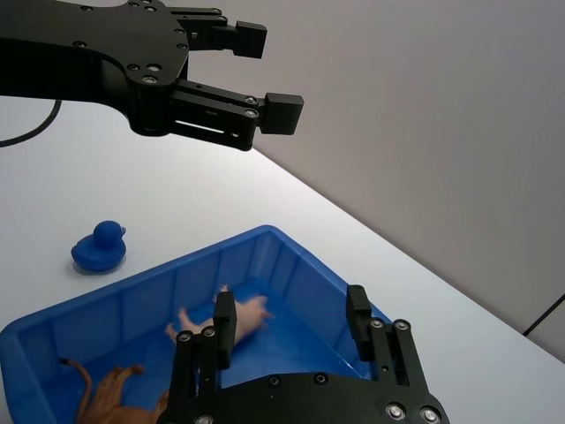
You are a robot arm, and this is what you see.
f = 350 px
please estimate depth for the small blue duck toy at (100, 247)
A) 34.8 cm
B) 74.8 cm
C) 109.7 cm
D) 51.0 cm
A) 34.8 cm

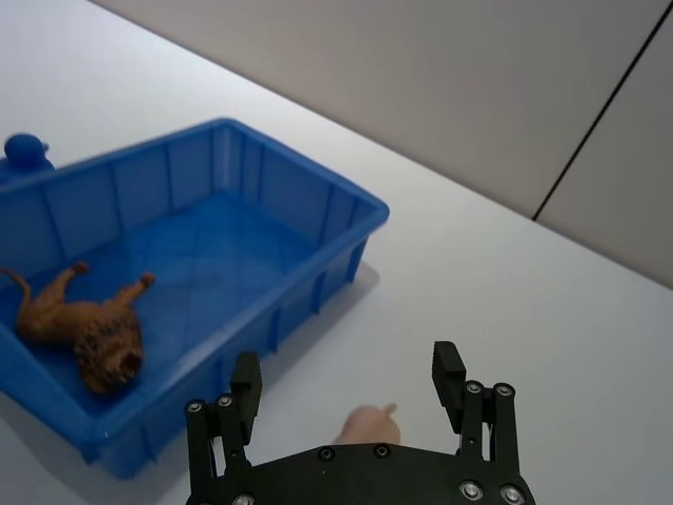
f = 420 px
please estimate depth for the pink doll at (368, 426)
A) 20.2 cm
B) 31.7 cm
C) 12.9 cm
A) 20.2 cm

